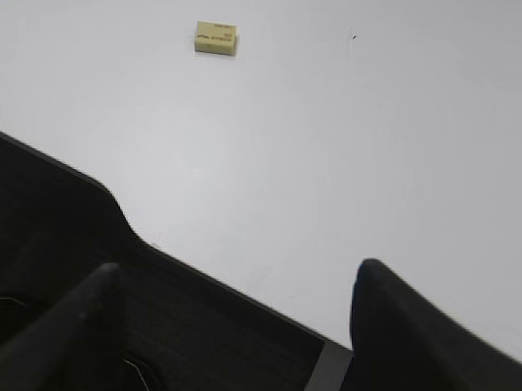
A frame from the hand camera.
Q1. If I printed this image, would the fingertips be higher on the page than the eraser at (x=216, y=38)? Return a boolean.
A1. False.

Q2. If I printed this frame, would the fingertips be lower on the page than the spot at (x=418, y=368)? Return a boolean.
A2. False.

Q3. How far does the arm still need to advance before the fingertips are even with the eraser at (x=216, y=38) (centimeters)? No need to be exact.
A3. That'd be 30 cm.

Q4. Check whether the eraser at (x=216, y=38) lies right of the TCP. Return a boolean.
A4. false

